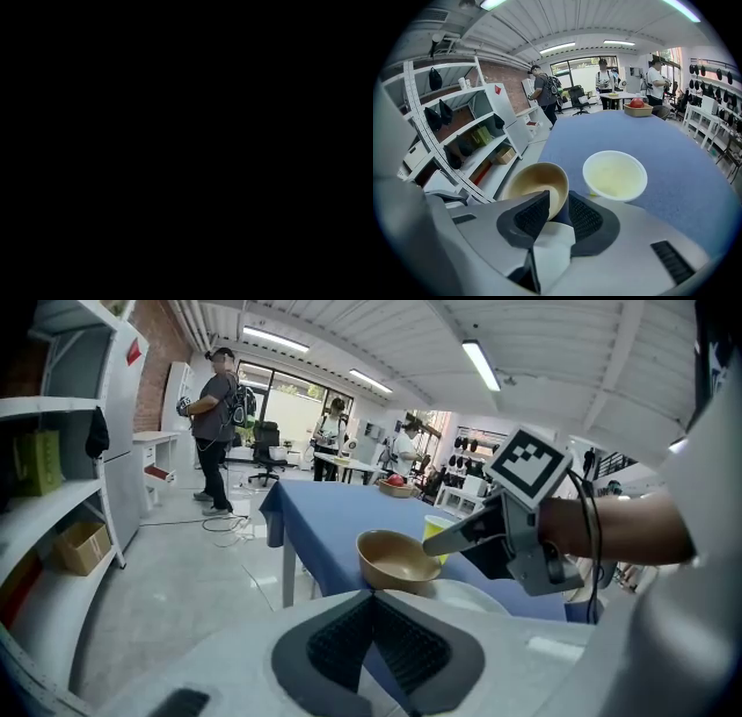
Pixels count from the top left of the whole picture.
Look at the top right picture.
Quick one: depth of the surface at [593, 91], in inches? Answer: ~156.5in.
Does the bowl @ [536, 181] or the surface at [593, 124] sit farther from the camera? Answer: The surface at [593, 124].
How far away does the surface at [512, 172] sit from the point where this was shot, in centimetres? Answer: ~146.2cm.
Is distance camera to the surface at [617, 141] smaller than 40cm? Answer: Yes.
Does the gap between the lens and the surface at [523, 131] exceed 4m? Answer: No.
